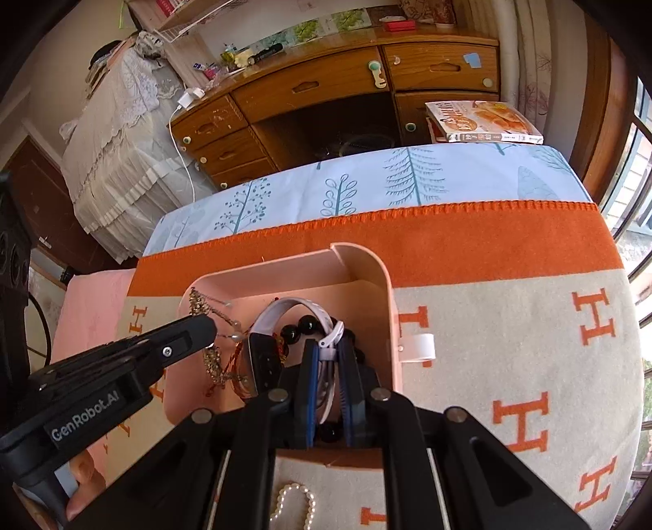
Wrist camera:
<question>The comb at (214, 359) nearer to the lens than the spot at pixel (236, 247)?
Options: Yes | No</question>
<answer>Yes</answer>
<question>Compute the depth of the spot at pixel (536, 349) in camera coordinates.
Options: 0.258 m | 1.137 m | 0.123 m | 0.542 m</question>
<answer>0.123 m</answer>
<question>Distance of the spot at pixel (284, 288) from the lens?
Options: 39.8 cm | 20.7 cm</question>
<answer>20.7 cm</answer>
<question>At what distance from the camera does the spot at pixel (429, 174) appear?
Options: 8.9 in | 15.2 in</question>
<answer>8.9 in</answer>
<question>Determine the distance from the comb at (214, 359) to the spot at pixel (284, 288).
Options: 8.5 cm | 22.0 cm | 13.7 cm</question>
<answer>8.5 cm</answer>
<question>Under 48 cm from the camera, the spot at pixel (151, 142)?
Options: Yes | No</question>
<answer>No</answer>
